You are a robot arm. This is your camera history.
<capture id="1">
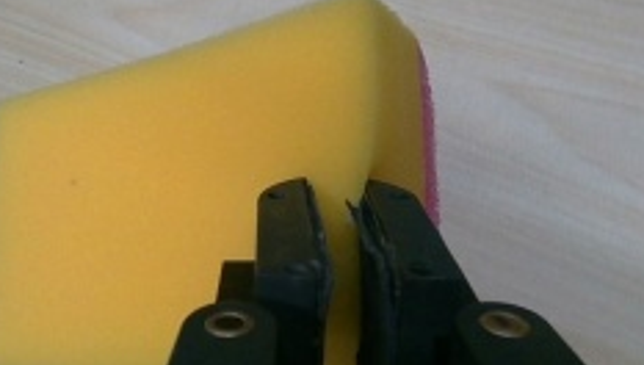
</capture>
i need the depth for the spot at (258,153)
12.3 cm.
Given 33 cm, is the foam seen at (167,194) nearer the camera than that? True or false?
True.
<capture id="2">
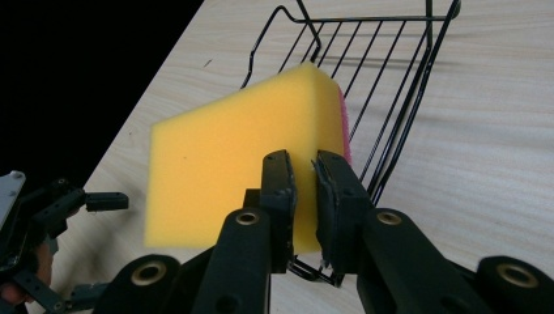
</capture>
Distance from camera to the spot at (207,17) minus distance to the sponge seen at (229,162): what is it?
30.1 cm.
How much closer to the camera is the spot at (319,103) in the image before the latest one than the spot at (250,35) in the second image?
24.4 cm.
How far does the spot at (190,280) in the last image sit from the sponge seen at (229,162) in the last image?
8.0 cm.
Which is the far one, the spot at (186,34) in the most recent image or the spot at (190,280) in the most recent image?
The spot at (186,34) in the most recent image.
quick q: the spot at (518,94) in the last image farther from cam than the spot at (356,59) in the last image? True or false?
False.
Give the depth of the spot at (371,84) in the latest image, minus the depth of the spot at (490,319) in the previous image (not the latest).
16.6 cm.
